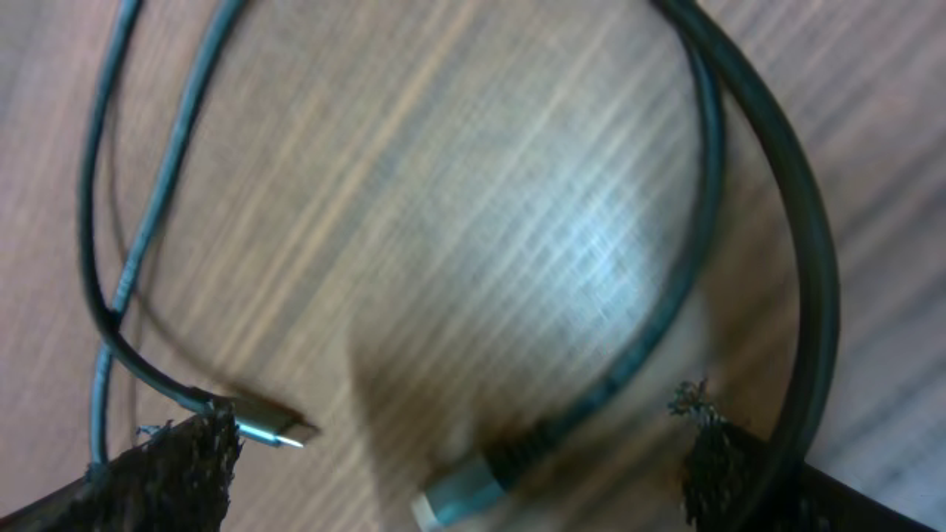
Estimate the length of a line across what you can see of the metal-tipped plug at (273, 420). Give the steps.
Actual size ≈ 1.1 cm
Edges: (266, 443), (278, 407)
Size in the image = √((278 − 266)² + (443 − 407)²) = 38 px
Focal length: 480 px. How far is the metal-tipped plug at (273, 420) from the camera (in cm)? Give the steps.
Depth = focal length × actual size ÷ size in the image = 480 × 1.1 ÷ 38 = 13.9 cm
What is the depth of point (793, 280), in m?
0.090
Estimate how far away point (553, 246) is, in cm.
10.9
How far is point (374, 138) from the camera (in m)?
0.127
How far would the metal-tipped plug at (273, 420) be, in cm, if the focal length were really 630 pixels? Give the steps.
Depth = focal length × actual size ÷ size in the image = 630 × 1.1 ÷ 38 = 18.2 cm
